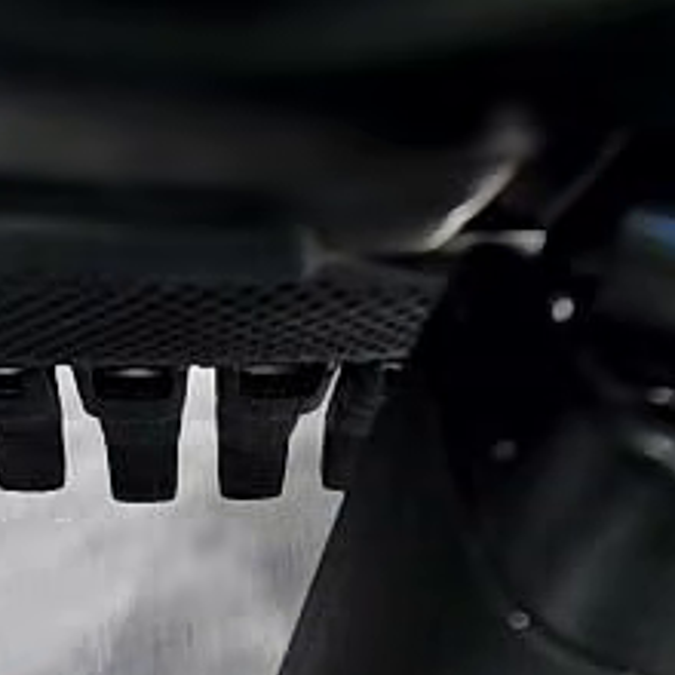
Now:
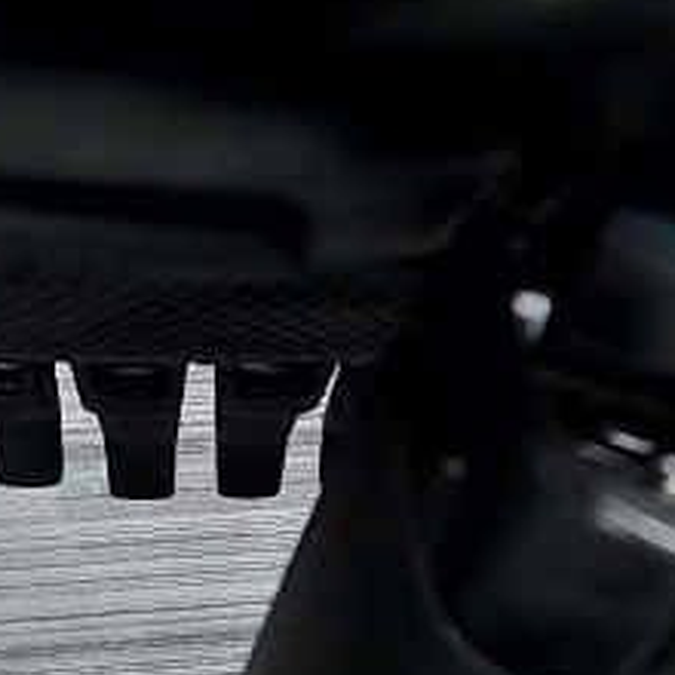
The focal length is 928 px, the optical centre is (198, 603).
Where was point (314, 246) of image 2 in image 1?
on the gripper
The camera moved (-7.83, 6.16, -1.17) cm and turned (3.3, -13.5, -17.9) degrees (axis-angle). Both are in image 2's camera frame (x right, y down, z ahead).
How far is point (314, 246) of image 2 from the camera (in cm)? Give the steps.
Match in image 1: it moves with the camera, so can't triangulate
Estimated depth ≈ 6.2 cm
